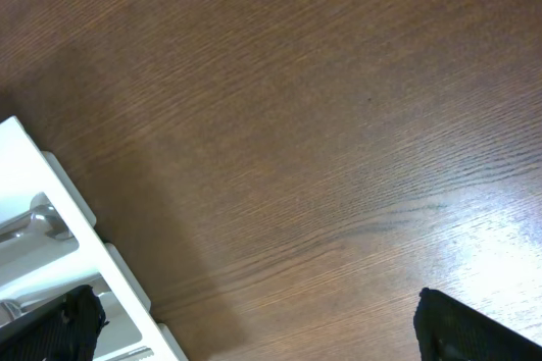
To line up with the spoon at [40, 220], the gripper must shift left.
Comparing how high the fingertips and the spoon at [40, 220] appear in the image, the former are lower.
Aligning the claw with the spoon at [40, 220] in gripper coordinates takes 9.0in left and 4.3in down.
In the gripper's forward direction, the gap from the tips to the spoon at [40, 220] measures 8.8in.
